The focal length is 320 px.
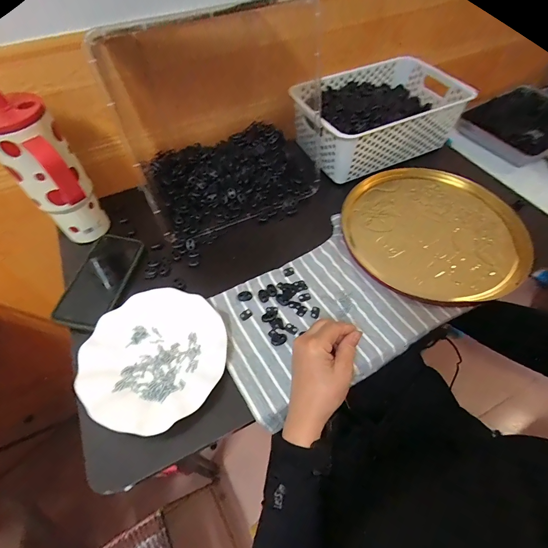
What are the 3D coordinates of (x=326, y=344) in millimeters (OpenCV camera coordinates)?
(59, 80, 355)

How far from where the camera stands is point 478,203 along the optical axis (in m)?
0.580

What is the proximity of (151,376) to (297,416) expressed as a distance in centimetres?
19.5

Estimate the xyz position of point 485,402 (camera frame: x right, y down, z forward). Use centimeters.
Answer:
(74.6, 45.2, 111.1)

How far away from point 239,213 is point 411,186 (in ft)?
1.095

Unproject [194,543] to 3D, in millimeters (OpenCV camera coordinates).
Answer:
(-214, 722, 845)

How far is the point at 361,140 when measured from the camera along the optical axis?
1.752 feet

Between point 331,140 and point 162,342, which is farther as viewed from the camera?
point 331,140

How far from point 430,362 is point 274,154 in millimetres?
824

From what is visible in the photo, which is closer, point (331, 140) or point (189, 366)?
point (189, 366)

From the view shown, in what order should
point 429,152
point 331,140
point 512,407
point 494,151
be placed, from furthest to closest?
point 512,407
point 494,151
point 429,152
point 331,140

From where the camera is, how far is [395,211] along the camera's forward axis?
561mm

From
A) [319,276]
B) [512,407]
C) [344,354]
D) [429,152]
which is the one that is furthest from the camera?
[512,407]

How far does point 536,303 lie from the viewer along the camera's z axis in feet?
3.297

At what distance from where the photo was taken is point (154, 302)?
45.7cm

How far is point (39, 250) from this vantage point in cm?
63.7

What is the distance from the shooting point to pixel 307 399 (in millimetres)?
350

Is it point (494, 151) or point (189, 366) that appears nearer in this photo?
point (189, 366)

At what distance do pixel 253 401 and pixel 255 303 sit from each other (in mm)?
140

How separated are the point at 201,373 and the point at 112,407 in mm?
108

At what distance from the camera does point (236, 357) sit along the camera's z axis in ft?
1.376

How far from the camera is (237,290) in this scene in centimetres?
47.5

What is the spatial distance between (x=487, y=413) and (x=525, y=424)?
0.397 feet
